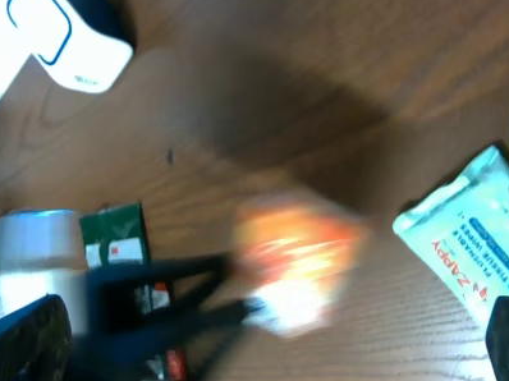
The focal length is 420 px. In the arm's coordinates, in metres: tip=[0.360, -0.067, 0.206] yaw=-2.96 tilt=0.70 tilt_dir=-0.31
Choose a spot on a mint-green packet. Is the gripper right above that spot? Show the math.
Mint-green packet: pixel (500, 252)
Where the gripper would land: (469, 209)
Gap right in the picture ~ 0.019 m
Gap up in the picture ~ -0.024 m
Picture right, in the arm's axes = (cos(yaw), sin(yaw)) = (cos(-2.96), sin(-2.96)) = (-0.984, -0.181)
Picture up, in the arm's axes = (-sin(yaw), cos(yaw)) = (0.181, -0.984)
Move = gap right * picture right + gap up * picture up = 0.019 * (-0.984, -0.181) + (-0.024) * (0.181, -0.984) = (-0.023, 0.020) m
Goal = tip + move = (0.360, -0.067) + (-0.023, 0.020) = (0.337, -0.047) m
Length of the move = sqrt((-0.023)**2 + 0.020**2) = 0.030 m
Lined up (within 0.02 m)? 0.030 >= 0.02, so no
